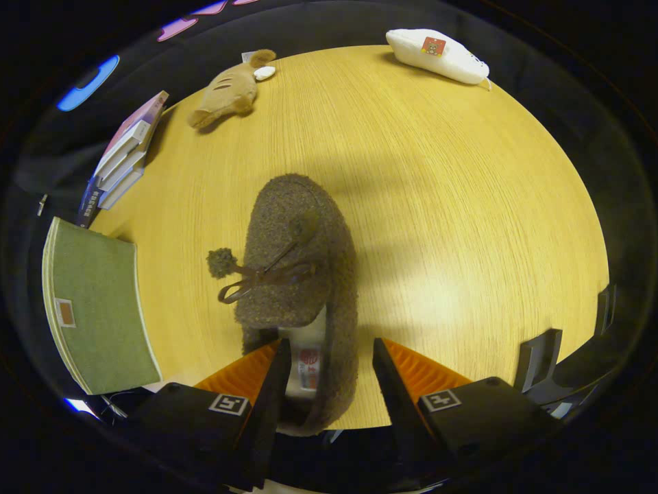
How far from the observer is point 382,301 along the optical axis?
18.5 cm

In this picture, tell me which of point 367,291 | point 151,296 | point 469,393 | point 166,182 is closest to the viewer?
point 469,393

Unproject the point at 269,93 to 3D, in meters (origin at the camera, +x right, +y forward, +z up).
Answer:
(-0.104, 0.293, 0.307)

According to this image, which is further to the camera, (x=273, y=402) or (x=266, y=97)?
(x=266, y=97)

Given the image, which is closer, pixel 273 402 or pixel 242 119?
pixel 273 402

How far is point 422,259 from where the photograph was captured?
0.183m

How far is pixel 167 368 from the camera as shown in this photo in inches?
9.06

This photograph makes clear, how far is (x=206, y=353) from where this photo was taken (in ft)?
0.703

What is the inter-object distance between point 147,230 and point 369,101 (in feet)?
1.347

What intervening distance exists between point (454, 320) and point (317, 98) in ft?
1.184

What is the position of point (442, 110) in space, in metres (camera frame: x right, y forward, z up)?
(0.143, 0.209, 0.204)

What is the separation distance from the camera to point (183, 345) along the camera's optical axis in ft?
0.740

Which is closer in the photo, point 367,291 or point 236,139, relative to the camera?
point 367,291

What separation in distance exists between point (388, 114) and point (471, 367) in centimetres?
33.0

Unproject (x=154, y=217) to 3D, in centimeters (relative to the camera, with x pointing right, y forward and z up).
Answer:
(-28.8, 28.7, 6.0)

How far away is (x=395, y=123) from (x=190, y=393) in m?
0.316

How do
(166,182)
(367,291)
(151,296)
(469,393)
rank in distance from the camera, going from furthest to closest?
(166,182), (151,296), (367,291), (469,393)

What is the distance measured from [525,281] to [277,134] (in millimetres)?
344

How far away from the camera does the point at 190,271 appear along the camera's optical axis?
0.789 feet

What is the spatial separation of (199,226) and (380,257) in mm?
221

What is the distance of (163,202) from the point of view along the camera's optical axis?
0.288 meters

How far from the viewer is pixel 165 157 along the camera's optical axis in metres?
0.322

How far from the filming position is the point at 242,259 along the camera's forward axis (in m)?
0.227
